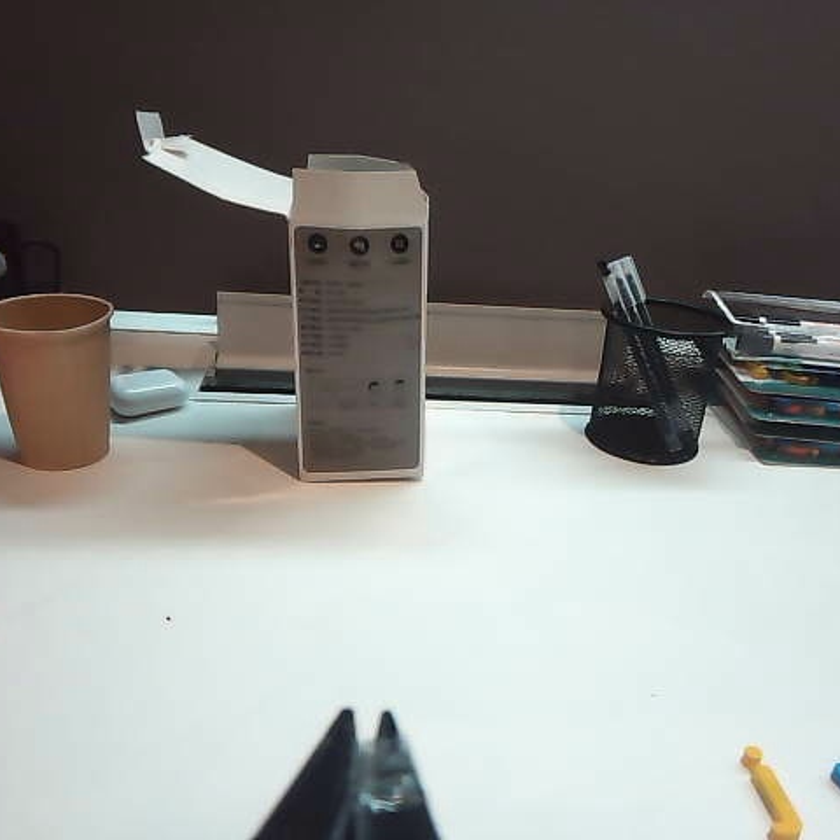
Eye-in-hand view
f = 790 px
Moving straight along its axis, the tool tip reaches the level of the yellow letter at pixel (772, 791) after 0.134 m.
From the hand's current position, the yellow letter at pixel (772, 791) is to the right.
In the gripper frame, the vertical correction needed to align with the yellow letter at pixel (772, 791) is 0.191 m down.
